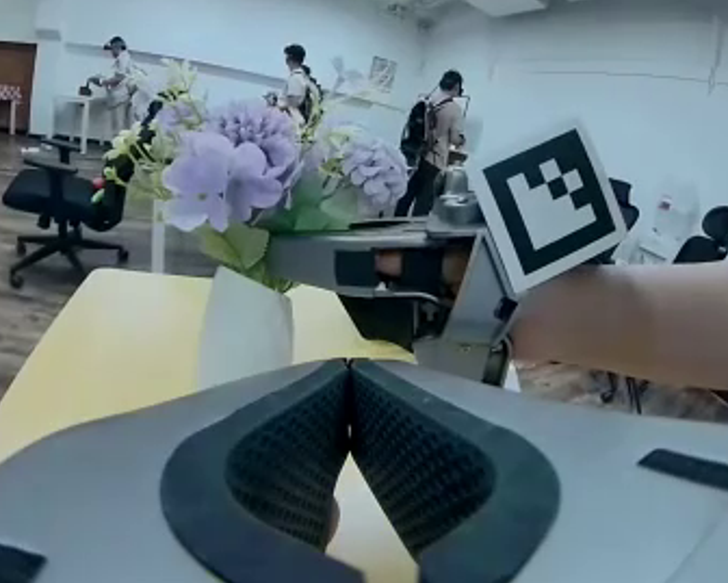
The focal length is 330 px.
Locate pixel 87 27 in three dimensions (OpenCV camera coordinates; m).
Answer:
(-4.090, -3.566, 2.809)

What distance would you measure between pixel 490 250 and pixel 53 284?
7.047ft

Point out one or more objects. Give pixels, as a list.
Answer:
- small white vase [245, 328]

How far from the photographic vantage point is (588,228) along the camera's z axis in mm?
134

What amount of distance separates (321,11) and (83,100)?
4.013 meters

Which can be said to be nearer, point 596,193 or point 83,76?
point 596,193

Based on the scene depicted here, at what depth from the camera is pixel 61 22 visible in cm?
257.4

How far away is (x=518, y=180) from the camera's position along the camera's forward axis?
0.135 m

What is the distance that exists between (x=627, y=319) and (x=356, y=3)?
632.0 cm

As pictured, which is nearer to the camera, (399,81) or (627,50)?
(627,50)

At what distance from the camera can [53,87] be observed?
120.74 inches

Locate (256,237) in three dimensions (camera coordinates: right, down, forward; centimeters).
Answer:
(-6.4, -3.1, 18.8)

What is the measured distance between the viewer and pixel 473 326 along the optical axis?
163mm

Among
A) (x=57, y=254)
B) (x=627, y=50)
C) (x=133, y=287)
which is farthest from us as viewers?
(x=627, y=50)

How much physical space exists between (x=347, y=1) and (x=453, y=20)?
6.279 feet

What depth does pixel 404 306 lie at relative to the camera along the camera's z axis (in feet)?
0.688

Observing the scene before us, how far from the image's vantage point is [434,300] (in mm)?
177

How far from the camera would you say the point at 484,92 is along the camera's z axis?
4.032 m
